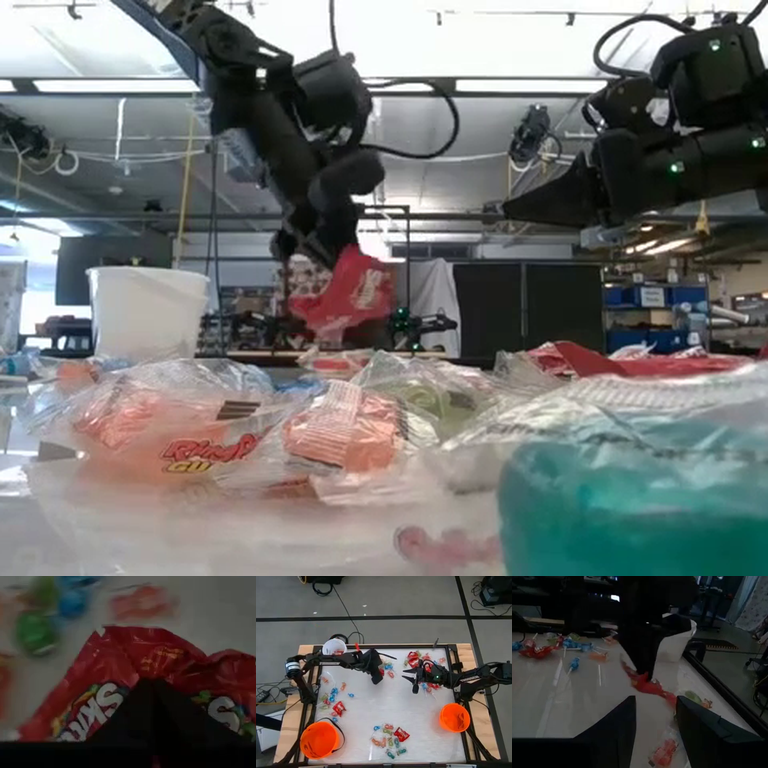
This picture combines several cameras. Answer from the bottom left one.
Question: What's the left-right, up-down, front-back correction to get the jaws on the wrapper near (149, 673)?
Answer: Left 0.3cm, up 0.7cm, forward 0.3cm

